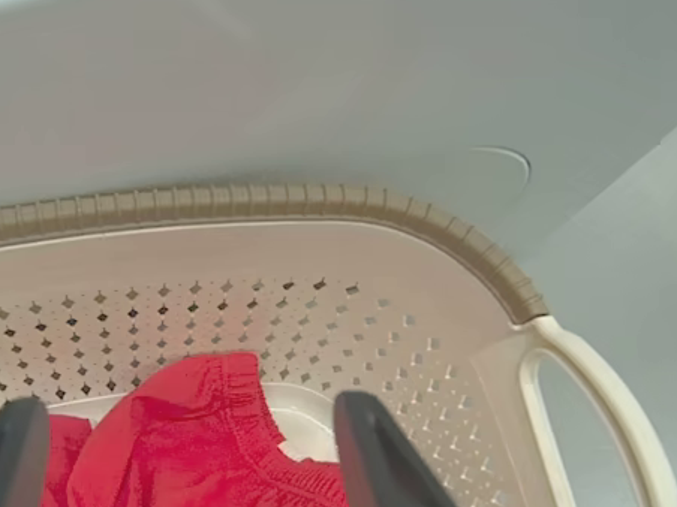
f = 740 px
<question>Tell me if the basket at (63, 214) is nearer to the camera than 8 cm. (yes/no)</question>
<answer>no</answer>
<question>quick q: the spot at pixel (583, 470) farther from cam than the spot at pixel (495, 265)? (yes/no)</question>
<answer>yes</answer>
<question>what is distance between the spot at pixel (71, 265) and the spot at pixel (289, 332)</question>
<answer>9.8 cm</answer>
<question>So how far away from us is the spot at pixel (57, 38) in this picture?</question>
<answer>14.7 cm</answer>
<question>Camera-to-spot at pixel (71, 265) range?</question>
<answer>21.8 cm</answer>
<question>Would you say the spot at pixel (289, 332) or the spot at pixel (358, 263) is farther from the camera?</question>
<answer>the spot at pixel (289, 332)</answer>
